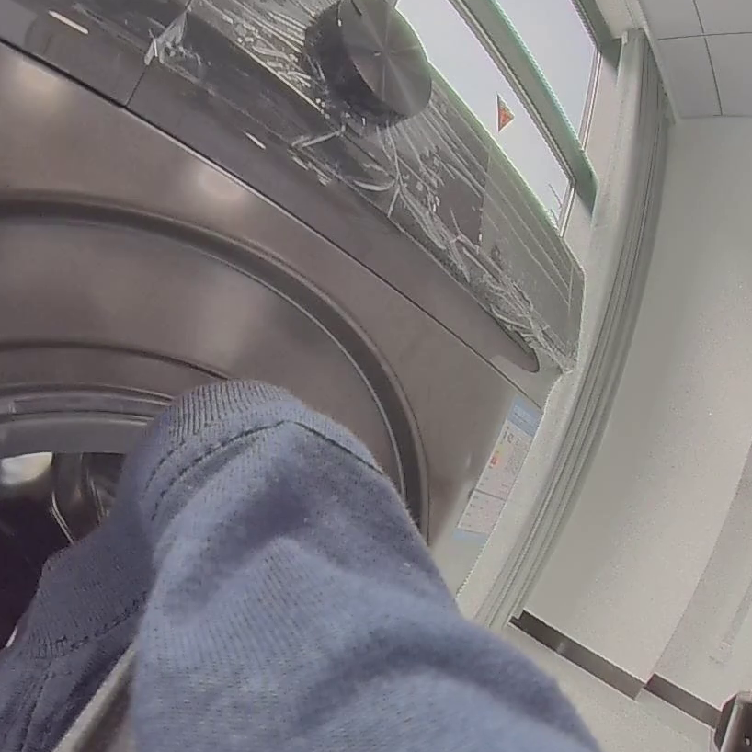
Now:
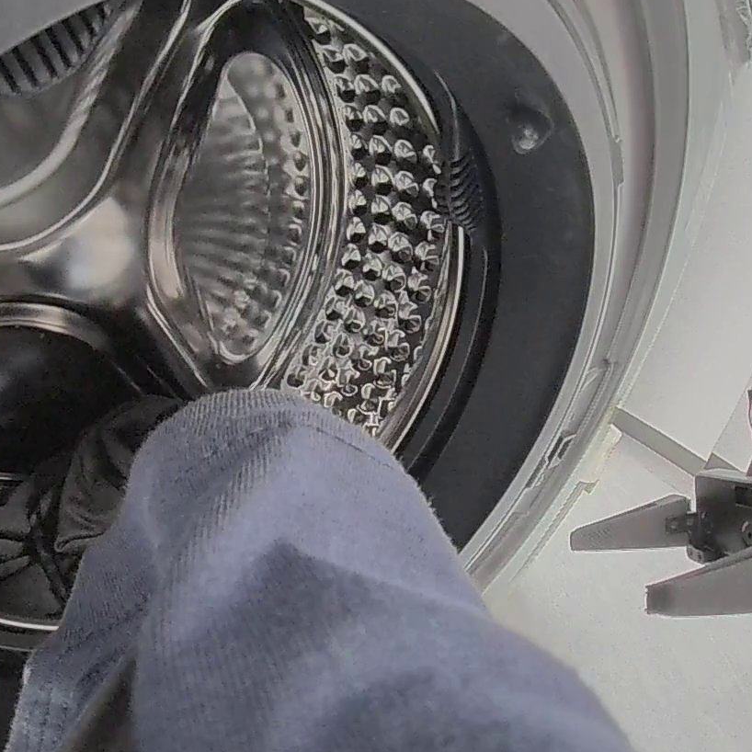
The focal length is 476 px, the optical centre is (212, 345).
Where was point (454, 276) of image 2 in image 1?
hidden
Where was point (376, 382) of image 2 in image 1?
hidden
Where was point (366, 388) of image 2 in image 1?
hidden
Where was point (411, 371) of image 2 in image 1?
hidden
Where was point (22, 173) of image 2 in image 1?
out of view
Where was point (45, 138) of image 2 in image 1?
out of view
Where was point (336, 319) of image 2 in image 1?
hidden
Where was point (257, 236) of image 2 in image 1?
hidden
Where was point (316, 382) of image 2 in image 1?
hidden
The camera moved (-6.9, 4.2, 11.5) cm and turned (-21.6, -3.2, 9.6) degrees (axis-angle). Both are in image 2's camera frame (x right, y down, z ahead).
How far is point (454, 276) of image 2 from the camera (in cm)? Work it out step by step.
Match in image 1: hidden, so can't triangulate
Depth ≈ 23.9 cm
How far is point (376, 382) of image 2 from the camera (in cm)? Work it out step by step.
Match in image 1: hidden, so can't triangulate
Depth ≈ 31.2 cm
